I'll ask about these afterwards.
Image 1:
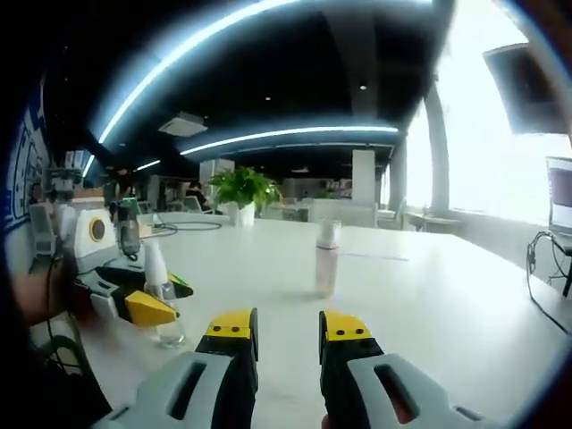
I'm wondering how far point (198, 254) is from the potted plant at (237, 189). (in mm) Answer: 495
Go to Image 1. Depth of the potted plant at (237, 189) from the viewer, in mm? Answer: 887
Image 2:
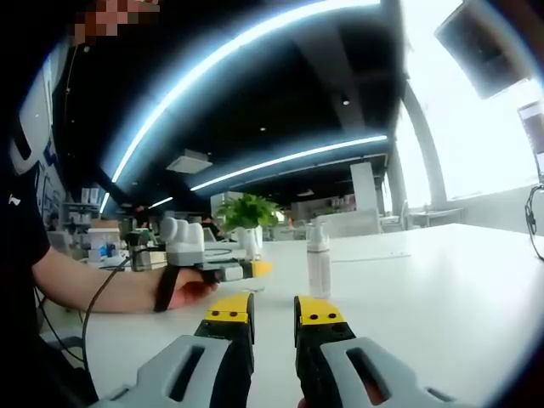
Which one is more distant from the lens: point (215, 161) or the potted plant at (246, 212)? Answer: point (215, 161)
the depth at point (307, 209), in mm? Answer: 5093
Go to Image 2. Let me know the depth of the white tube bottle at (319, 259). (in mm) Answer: 248
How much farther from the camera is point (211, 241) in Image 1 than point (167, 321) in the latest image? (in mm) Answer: 419
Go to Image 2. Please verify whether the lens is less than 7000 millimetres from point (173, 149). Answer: yes
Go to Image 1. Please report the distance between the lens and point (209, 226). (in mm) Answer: 900
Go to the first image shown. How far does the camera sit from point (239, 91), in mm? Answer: 2415
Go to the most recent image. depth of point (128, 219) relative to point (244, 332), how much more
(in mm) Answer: 4197
